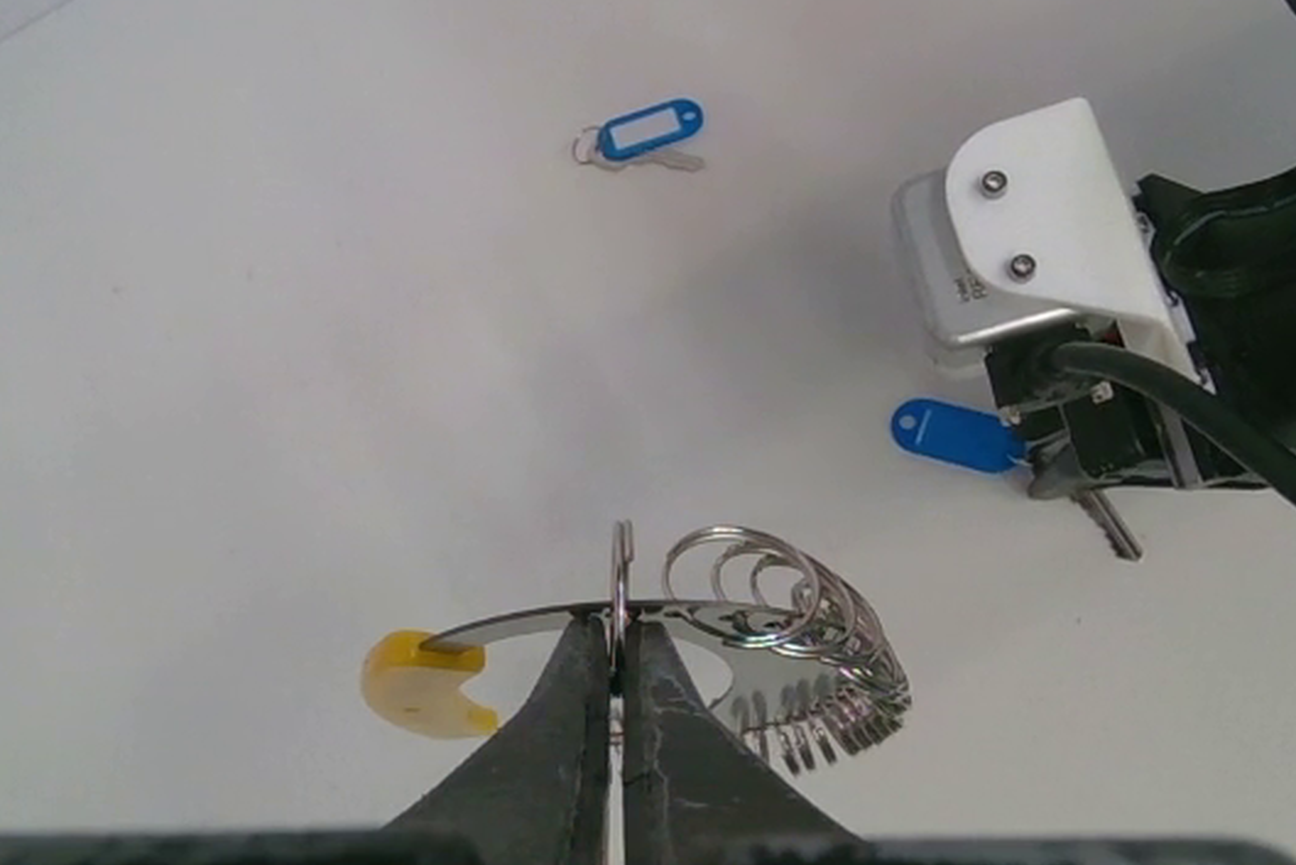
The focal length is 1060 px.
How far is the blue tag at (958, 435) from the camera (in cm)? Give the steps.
Real span: about 4.8 cm
Opposite edges: (892, 418), (1022, 453)
Span in pixels = sqrt((1022 - 892)^2 + (453 - 418)^2) = 135 px
Depth = focal length * real span / span in pixels = 1060 * 4.8 / 135 = 37.7 cm
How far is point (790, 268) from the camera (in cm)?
43.2
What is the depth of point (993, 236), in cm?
21.7
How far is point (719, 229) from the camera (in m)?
0.45
